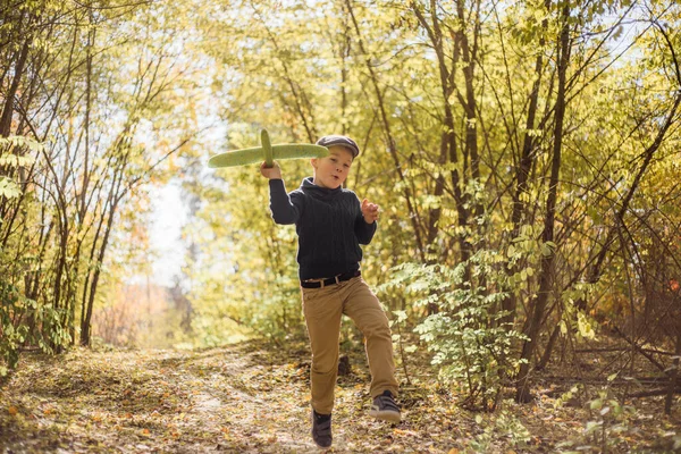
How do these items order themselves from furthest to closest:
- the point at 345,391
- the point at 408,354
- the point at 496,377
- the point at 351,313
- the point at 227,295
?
the point at 227,295 > the point at 408,354 > the point at 345,391 > the point at 496,377 > the point at 351,313

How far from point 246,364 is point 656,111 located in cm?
578

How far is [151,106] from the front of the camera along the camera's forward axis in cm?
944

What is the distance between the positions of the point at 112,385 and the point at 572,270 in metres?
4.62

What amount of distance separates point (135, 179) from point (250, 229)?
3.29 meters

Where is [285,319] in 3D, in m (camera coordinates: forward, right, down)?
(11.41, -0.98, 1.64)

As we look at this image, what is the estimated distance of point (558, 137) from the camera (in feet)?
17.0

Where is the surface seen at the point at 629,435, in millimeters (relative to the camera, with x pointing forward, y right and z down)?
(4621, 2074, 1495)

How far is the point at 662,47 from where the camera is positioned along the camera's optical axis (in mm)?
5793

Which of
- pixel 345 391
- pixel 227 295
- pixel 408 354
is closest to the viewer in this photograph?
pixel 345 391

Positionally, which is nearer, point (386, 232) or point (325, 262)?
point (325, 262)

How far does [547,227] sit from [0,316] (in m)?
4.19

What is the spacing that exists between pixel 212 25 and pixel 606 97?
5.84 meters

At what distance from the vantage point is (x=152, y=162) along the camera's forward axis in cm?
1054

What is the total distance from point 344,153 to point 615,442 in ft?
7.42

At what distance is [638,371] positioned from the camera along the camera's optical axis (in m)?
6.11

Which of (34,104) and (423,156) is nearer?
(34,104)

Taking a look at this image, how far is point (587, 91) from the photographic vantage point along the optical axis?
6887 mm

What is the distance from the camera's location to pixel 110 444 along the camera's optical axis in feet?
13.5

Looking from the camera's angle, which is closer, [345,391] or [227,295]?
[345,391]

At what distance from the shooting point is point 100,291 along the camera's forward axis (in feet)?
37.2

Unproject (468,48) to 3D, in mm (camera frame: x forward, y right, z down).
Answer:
(6605, 1311, -1835)

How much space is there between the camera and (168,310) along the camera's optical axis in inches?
1134
